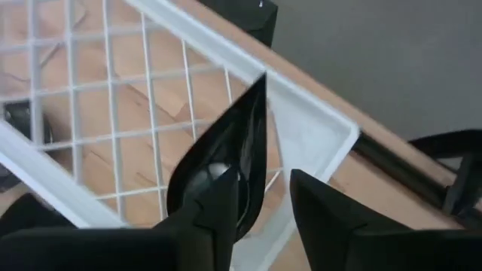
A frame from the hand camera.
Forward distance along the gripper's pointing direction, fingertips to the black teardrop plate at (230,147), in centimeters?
2.1

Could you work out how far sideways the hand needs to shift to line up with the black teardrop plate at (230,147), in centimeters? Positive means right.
-1.6

